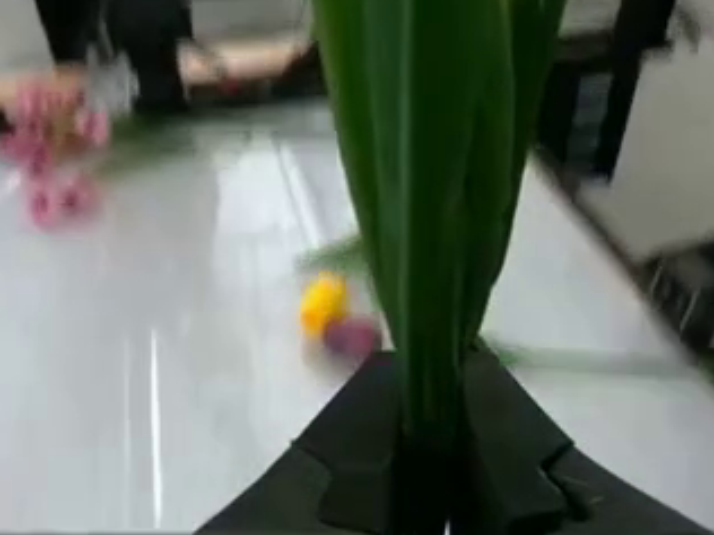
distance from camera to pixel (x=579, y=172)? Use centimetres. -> The camera is 102.4 cm from pixel (x=579, y=172).
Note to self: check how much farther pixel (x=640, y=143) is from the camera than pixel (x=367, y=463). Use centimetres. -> By about 245.1 cm.
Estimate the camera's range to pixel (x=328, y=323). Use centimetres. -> It's about 56.0 cm away.
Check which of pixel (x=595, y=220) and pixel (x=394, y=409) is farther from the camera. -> Pixel (x=595, y=220) is further.
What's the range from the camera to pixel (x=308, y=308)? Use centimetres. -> Roughly 56.0 cm from the viewpoint.
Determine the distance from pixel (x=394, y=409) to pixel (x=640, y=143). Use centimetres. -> 265.9 cm or so.
